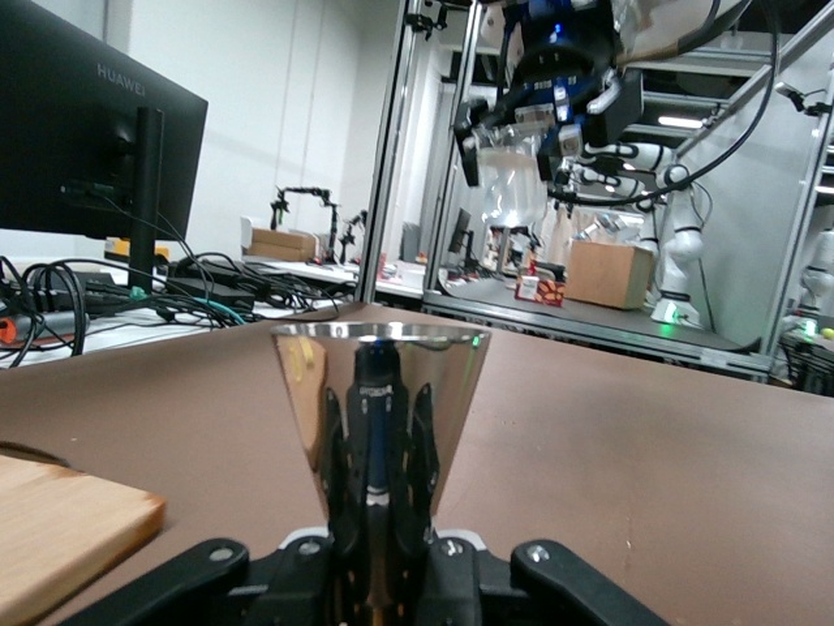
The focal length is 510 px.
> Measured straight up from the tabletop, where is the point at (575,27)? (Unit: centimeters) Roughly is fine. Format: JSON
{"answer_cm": 38}
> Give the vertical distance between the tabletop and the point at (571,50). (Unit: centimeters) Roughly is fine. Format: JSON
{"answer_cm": 36}
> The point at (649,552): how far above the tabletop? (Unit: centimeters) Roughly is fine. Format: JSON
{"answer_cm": 0}
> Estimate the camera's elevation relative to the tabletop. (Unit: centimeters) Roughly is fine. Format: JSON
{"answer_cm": 18}
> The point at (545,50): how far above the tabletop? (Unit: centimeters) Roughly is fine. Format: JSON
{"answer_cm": 36}
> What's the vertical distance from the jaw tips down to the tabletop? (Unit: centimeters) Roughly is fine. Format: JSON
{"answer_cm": 10}
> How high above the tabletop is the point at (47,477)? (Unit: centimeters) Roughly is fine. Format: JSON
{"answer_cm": 2}
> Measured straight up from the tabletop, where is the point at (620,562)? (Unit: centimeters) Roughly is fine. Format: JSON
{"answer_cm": 0}
